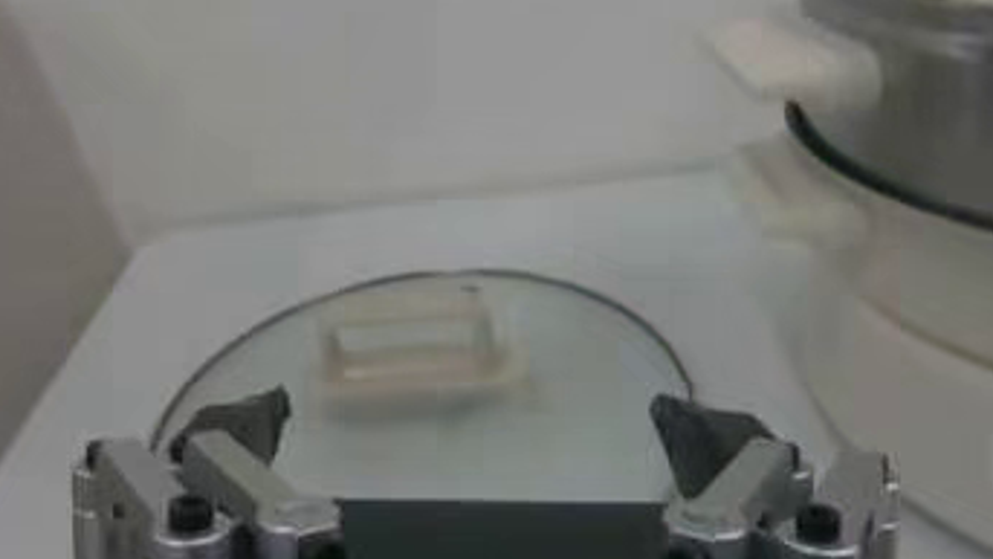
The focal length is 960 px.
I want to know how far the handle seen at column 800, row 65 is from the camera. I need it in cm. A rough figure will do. 34 cm
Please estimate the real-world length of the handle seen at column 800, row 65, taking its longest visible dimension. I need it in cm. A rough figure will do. 7 cm
